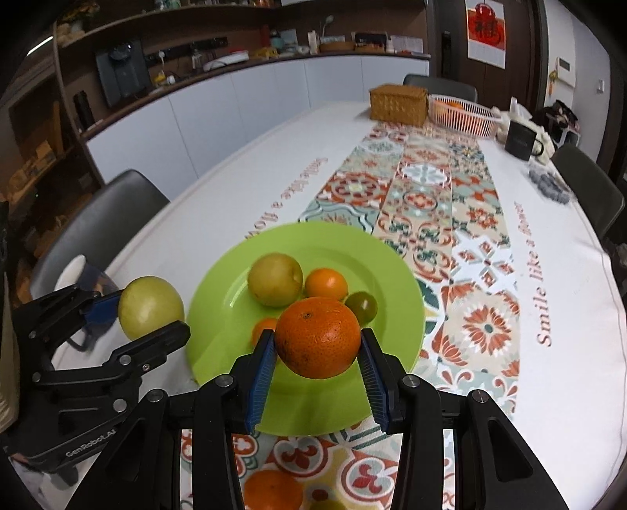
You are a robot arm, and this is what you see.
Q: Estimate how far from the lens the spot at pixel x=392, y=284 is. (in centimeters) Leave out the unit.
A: 21.6
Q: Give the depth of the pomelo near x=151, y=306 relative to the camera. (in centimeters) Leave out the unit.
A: 11.8
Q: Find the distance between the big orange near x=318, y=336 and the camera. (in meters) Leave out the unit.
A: 0.098
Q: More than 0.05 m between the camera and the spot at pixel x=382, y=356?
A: Yep.
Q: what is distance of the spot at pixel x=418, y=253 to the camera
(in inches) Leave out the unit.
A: 10.2
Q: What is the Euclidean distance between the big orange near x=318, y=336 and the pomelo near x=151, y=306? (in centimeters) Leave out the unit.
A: 10.0
